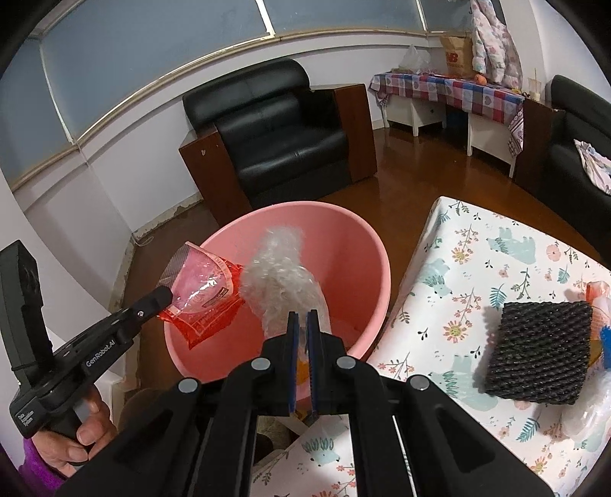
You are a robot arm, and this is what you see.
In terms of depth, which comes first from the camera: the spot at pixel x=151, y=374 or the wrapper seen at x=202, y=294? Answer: The wrapper seen at x=202, y=294.
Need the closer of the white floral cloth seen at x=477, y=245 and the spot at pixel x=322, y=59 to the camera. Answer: The white floral cloth seen at x=477, y=245.
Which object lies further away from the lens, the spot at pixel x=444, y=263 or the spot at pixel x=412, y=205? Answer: The spot at pixel x=412, y=205.
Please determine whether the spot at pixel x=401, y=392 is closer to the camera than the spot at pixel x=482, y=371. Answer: Yep.
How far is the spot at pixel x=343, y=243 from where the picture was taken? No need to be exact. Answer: 26 centimeters.
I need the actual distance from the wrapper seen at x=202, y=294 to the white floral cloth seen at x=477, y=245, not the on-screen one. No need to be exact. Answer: 28 centimeters.
